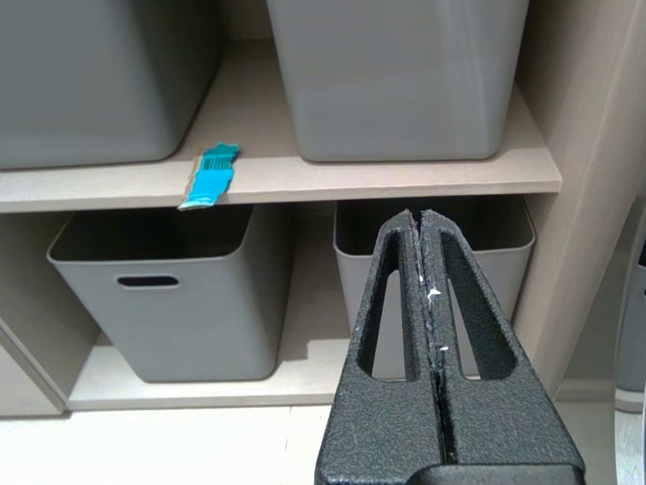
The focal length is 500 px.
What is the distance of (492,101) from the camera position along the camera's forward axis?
49.2cm

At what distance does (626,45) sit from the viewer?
0.368 meters

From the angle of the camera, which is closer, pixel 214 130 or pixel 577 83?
pixel 577 83

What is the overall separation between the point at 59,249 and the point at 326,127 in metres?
0.396

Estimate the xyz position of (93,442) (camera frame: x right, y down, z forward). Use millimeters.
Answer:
(-367, 322, 840)

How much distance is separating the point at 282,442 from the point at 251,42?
2.154 ft

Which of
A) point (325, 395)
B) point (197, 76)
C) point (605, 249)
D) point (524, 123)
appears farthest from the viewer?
point (325, 395)

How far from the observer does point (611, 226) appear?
0.478 metres

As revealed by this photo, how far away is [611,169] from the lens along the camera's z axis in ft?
1.439

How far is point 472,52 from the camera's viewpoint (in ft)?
1.500

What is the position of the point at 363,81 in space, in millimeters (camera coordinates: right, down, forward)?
(40, -159, 492)

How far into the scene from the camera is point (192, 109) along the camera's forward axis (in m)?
0.669

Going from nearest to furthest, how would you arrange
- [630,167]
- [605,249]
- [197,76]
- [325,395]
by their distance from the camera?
[630,167] → [605,249] → [197,76] → [325,395]

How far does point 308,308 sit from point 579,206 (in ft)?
1.847

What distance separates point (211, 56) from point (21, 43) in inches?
11.78

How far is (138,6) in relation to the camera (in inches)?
20.22

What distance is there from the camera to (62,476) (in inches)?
31.84

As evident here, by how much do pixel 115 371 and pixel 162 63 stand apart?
55.0 cm

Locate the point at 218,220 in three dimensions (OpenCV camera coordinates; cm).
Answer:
(-18.4, -3.9, 91.0)

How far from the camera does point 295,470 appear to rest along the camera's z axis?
2.517ft

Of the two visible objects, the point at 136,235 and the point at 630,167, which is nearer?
the point at 630,167

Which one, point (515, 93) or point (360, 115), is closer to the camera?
point (360, 115)

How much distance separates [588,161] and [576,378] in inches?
13.49
